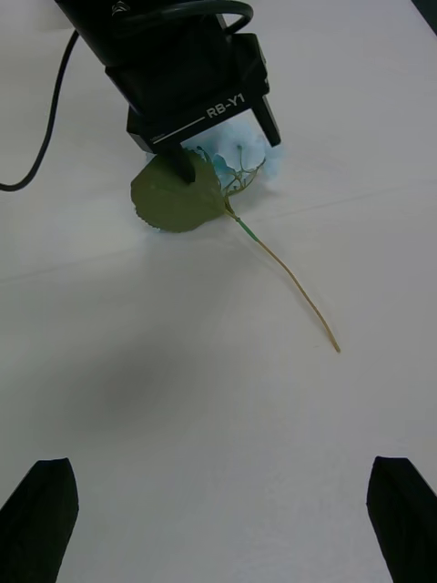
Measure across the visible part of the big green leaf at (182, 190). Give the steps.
Physical size: about 9.2 cm
Edges: (134, 203), (218, 182)
Size in the image = sqrt((218 - 134)^2 + (203 - 182)^2) = 87 px
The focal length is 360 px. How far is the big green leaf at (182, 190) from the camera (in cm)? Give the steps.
Depth = focal length * physical size / size in the image = 360 * 9.2 / 87 = 38.1 cm
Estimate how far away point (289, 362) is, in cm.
34.9
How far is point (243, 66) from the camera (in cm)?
24.8
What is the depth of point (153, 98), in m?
0.25
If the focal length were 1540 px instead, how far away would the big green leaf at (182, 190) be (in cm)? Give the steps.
Depth = focal length * physical size / size in the image = 1540 * 9.2 / 87 = 162.9 cm
